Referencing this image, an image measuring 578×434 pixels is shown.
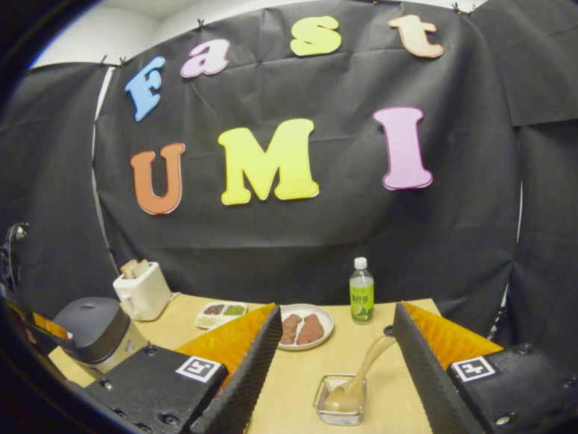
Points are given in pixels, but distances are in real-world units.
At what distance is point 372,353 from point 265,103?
0.904m

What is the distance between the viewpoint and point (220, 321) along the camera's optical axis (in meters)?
0.643

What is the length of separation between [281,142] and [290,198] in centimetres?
23.1

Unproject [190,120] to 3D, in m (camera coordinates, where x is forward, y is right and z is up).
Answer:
(0.839, -0.418, 0.433)

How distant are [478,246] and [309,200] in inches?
26.69

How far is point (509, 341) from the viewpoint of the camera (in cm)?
52.4

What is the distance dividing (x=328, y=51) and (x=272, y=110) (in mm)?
357

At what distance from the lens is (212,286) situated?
3.043 ft

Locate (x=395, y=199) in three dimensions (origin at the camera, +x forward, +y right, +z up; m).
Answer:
(0.747, 0.356, 0.068)

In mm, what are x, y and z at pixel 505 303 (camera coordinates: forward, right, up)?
(651, 923, -452)

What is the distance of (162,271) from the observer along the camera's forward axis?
0.948 m

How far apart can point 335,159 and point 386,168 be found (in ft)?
0.586

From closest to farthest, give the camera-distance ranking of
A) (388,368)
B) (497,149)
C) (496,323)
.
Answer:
(388,368)
(497,149)
(496,323)

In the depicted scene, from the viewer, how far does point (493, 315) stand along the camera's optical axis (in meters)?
0.673

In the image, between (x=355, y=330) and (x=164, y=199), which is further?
(x=164, y=199)

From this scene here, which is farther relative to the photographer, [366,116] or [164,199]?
[164,199]

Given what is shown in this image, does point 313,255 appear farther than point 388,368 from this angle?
Yes

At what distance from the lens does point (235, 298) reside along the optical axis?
0.922 meters

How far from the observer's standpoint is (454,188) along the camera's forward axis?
2.249 ft

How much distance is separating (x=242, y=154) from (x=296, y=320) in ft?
2.133

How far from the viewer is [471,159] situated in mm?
649

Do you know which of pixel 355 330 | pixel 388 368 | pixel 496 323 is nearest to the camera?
pixel 388 368

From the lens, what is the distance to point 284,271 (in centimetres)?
87.1
